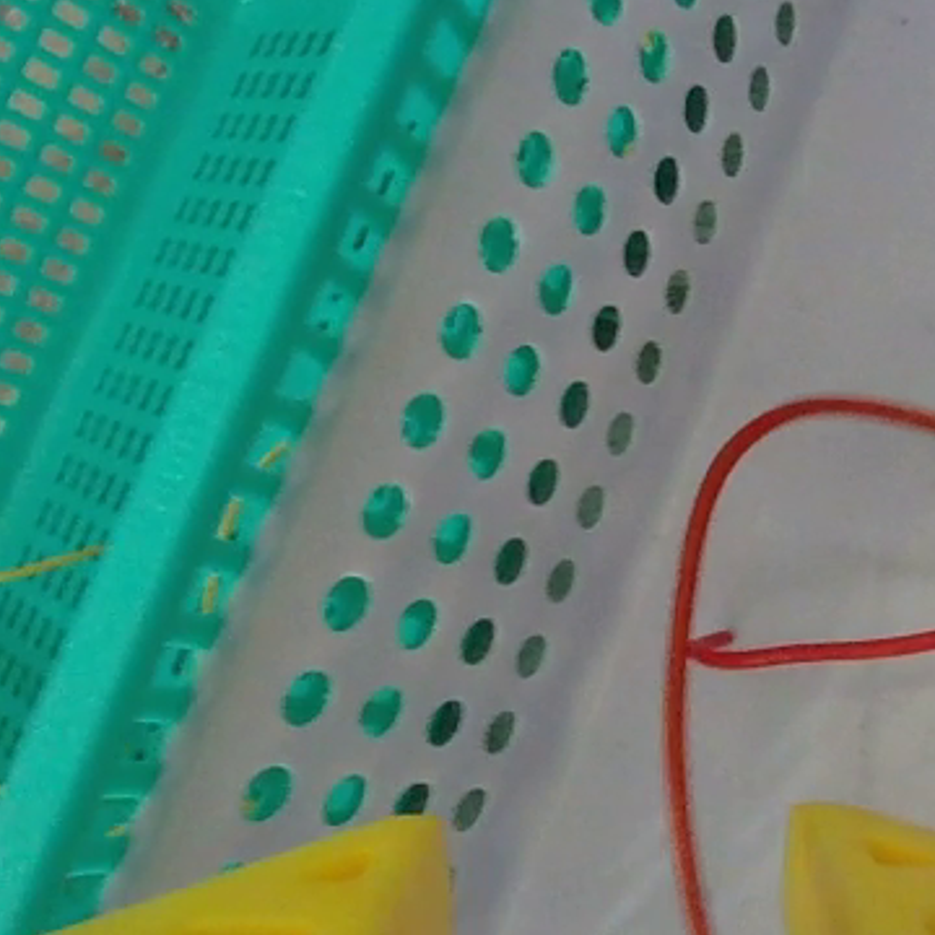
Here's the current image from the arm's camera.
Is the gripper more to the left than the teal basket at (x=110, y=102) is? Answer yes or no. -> no
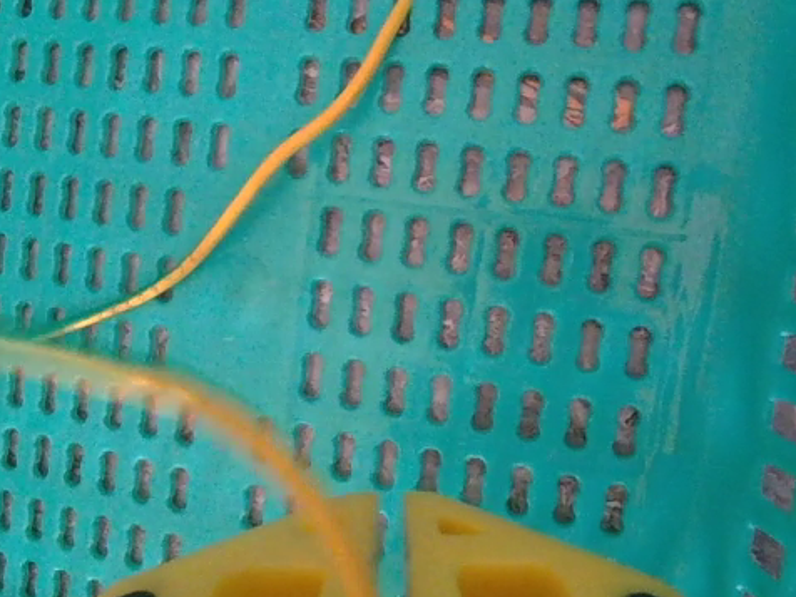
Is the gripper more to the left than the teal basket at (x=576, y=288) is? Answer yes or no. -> yes
